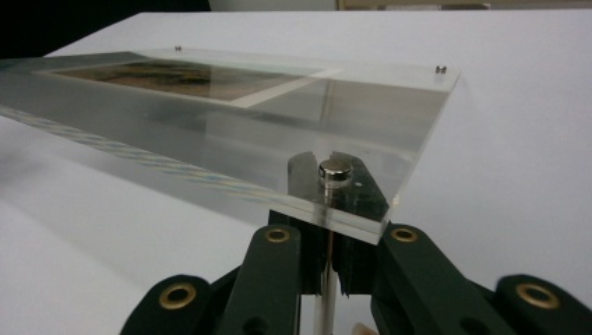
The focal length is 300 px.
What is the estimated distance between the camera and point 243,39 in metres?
0.381

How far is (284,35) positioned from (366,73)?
14.9 cm

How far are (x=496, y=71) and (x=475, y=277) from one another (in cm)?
18.8

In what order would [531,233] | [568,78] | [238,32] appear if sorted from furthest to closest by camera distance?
[238,32] → [568,78] → [531,233]

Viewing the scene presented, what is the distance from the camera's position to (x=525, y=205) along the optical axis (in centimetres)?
14.8

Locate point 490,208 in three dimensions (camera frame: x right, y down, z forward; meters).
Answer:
(0.097, 0.021, 0.150)

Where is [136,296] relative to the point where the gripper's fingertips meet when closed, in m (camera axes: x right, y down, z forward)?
(-0.084, 0.055, 0.030)

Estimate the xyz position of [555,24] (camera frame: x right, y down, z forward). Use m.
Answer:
(0.247, -0.136, 0.287)

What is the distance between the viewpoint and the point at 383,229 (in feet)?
0.237

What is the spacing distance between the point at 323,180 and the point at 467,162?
12.7 centimetres

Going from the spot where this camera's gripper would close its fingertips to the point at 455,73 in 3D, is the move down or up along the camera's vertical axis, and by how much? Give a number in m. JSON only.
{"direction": "up", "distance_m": 0.083}

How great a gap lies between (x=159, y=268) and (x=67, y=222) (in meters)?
0.083

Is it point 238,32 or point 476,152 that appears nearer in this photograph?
point 476,152

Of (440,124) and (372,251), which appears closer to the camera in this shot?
(372,251)

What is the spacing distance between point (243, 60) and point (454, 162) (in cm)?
25.4

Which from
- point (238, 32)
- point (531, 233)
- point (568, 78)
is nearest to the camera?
point (531, 233)

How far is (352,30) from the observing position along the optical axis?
0.351 m

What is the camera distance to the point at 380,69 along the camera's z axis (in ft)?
0.891

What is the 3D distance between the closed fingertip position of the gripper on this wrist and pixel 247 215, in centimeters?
7.1

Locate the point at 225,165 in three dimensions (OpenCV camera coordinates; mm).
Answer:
(-22, -1, 96)

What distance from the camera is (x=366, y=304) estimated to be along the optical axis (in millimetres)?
104

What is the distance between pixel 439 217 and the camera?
0.494 ft

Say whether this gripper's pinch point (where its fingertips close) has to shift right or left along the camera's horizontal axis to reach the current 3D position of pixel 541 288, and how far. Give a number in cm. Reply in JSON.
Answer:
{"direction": "right", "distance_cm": 3.6}

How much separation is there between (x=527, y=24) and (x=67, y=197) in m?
0.425

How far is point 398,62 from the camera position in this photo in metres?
0.277

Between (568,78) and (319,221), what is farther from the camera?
(568,78)

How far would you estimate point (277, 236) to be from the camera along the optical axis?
2.94 inches
